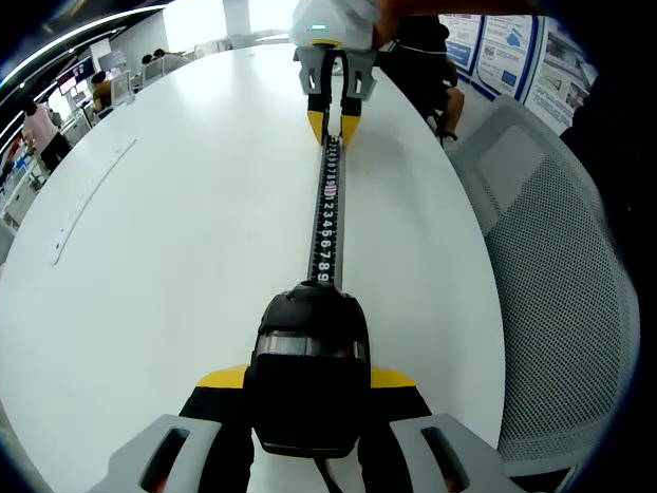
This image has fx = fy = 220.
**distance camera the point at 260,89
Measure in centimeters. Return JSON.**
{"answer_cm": 41.3}

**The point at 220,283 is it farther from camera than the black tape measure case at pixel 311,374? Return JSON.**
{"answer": true}

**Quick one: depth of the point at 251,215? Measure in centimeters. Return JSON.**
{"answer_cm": 20.6}

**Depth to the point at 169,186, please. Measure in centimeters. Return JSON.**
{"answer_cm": 22.6}

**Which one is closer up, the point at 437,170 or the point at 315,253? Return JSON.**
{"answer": "point at 315,253"}

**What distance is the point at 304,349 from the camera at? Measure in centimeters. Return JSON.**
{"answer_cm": 6.9}

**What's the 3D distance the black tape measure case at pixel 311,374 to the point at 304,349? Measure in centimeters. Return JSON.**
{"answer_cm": 0.9}

